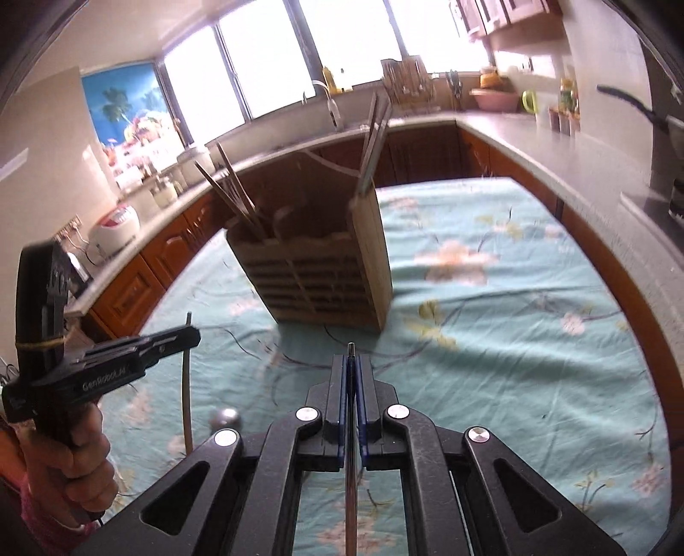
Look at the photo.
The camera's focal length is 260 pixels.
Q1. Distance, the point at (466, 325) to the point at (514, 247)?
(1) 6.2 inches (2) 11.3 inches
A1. 1

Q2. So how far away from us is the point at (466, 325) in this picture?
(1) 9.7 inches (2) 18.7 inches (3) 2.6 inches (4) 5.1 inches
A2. 1

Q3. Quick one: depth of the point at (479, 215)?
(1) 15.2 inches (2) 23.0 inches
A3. 1

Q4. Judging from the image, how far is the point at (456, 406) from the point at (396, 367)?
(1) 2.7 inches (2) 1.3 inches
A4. 1

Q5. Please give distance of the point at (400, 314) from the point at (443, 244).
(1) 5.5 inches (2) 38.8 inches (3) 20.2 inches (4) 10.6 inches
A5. 1

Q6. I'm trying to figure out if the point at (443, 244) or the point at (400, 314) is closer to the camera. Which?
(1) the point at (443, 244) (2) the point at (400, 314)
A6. 2

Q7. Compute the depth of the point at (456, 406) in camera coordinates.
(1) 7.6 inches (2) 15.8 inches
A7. 1

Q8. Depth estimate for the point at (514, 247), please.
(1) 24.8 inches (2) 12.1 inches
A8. 2

